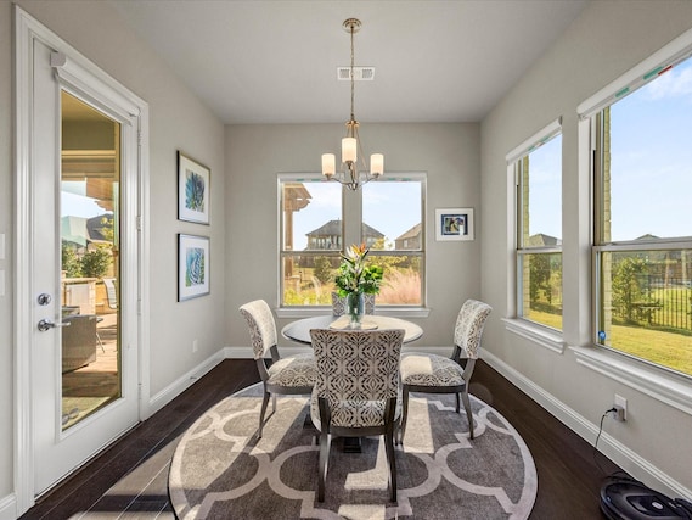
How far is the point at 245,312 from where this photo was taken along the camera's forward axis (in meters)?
2.53

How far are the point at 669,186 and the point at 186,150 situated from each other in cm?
380

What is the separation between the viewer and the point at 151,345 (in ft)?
9.68

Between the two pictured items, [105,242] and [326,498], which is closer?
[326,498]

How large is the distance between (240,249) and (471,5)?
11.3 ft

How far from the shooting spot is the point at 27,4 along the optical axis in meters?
1.88

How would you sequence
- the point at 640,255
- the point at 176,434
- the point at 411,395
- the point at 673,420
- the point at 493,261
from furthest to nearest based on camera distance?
the point at 493,261
the point at 411,395
the point at 176,434
the point at 640,255
the point at 673,420

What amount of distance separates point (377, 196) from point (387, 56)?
181 centimetres

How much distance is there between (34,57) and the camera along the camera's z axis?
75.7 inches

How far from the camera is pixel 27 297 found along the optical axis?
1.87 metres

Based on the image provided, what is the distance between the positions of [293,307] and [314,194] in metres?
1.46

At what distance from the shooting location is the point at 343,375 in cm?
183

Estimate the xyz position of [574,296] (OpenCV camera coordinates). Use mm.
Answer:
(1682, 268, 2648)

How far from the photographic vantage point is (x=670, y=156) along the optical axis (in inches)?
77.8

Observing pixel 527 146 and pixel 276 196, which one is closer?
pixel 527 146

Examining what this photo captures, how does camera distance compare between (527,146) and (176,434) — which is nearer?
(176,434)

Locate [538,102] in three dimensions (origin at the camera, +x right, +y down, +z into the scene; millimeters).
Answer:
(1682, -1372, 3154)

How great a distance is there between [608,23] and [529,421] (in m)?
2.77

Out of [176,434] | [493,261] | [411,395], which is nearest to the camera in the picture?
[176,434]

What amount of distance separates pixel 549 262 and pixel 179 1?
346 cm

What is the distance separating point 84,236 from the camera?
2309 mm

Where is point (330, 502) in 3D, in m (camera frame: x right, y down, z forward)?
(-0.08, 1.23, 1.85)

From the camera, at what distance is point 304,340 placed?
2418mm
